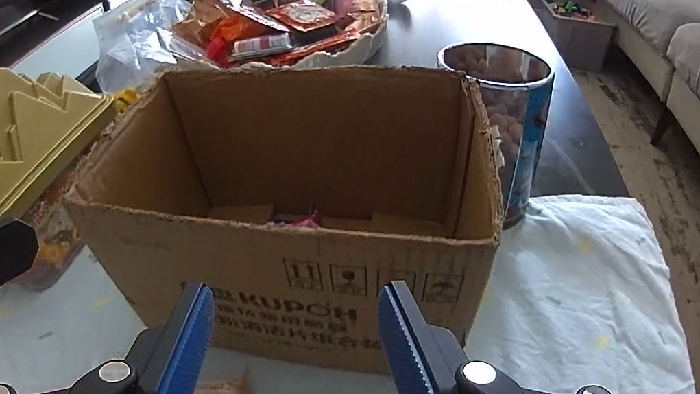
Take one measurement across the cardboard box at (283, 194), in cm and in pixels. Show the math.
True span ~ 19.8 cm
Endpoints: (276, 357), (290, 70)
Span in pixels = sqrt((290 - 276)**2 + (357 - 70)**2) = 287 px
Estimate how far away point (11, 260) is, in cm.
10.8
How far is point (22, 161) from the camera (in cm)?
32.8
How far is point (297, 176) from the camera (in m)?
0.350
